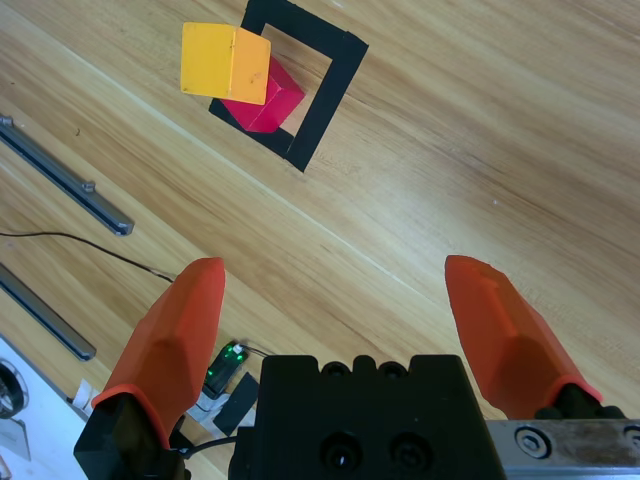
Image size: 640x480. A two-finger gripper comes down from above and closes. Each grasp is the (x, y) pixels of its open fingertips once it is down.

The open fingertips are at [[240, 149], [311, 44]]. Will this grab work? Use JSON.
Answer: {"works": false, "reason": "slips"}

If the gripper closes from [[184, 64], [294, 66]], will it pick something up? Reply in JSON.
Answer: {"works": true}

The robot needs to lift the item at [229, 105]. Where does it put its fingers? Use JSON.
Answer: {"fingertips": [[217, 126], [285, 19]]}

